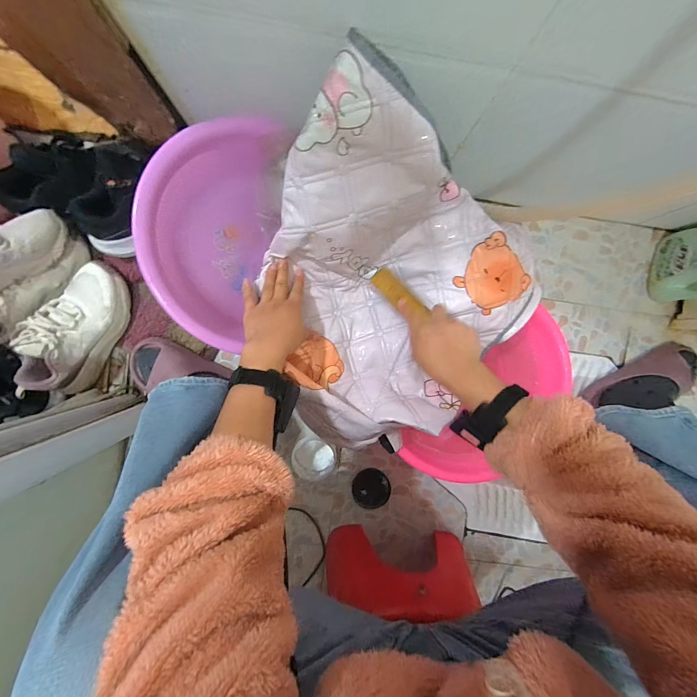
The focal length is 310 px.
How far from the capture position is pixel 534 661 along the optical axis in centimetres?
22.8

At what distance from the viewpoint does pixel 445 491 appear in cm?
68.5

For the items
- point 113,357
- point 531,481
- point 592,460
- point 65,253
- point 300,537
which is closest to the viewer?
point 592,460

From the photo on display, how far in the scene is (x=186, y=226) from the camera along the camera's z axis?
512 mm

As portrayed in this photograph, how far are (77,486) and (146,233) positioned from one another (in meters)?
0.392

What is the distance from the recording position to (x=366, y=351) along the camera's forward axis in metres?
0.523

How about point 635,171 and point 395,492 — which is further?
point 395,492

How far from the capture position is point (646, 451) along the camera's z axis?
50.1 cm

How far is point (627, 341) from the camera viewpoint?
70.5cm

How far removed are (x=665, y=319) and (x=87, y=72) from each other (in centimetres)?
112.1

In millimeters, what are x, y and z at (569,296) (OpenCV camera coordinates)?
(485, -114, 687)

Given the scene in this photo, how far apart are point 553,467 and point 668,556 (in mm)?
91

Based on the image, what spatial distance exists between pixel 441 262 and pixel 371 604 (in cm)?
60.9

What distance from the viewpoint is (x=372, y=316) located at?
537 millimetres

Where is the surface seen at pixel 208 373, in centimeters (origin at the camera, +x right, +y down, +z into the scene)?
(-26.4, 4.7, 58.9)

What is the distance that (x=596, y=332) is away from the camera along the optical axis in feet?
2.257

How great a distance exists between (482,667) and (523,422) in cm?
20.9

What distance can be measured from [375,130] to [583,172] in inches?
12.51

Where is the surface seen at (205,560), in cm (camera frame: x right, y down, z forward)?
(-10.3, 15.4, 22.6)

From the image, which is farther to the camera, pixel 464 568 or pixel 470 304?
pixel 464 568

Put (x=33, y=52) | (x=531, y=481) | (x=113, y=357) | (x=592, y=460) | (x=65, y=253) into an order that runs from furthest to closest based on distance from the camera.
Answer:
1. (x=113, y=357)
2. (x=65, y=253)
3. (x=33, y=52)
4. (x=531, y=481)
5. (x=592, y=460)

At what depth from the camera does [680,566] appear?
0.712 ft

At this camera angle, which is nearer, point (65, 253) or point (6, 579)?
point (6, 579)
